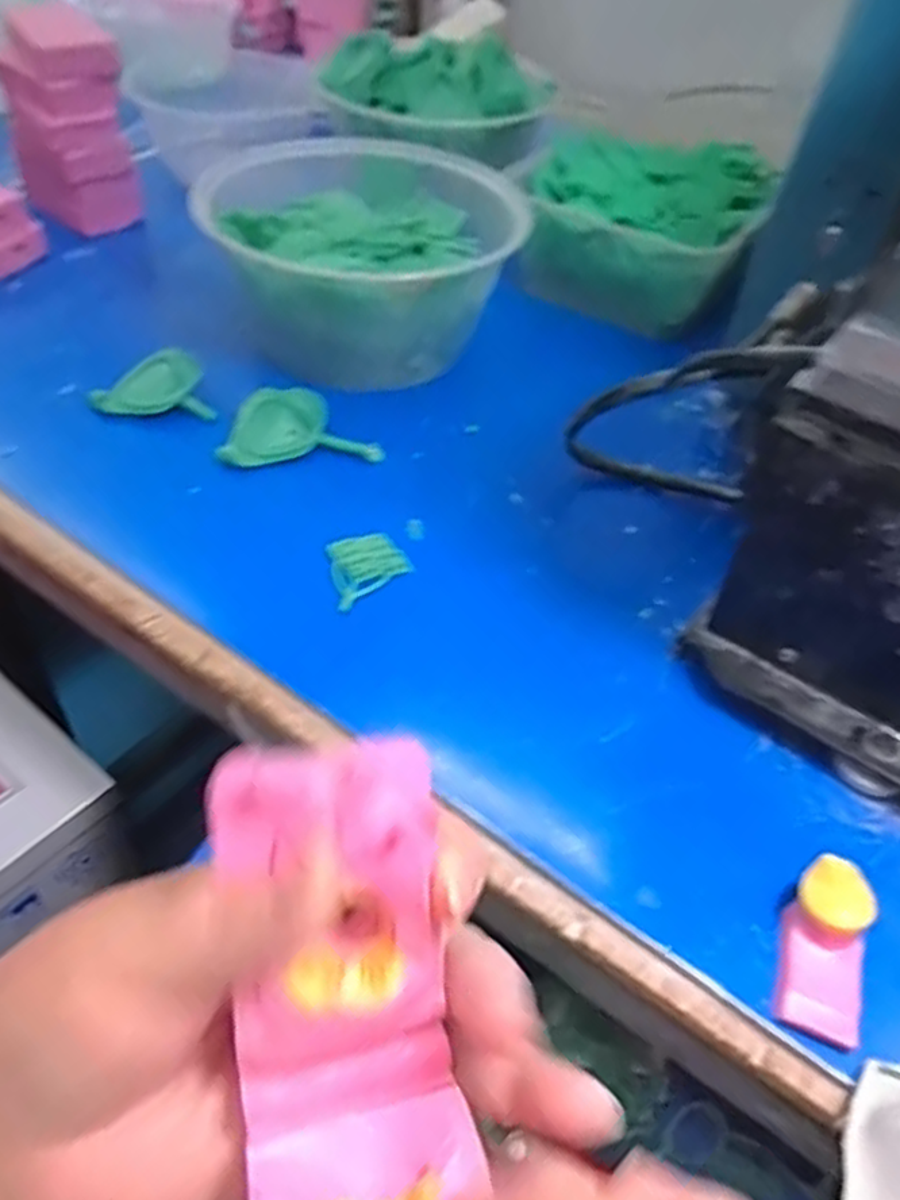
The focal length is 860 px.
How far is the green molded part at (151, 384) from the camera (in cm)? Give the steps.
Edge pixels: (88, 405), (214, 410)
True span ~ 6.2 cm
Span in pixels = sqrt((214 - 88)**2 + (410 - 405)**2) = 126 px
Depth = focal length * true span / span in pixels = 860 * 6.2 / 126 = 42.3 cm
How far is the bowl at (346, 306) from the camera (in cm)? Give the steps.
Edge pixels: (190, 214), (532, 214)
True span ~ 18.5 cm
Span in pixels = 532 - 190 = 342 px
Depth = focal length * true span / span in pixels = 860 * 18.5 / 342 = 46.5 cm
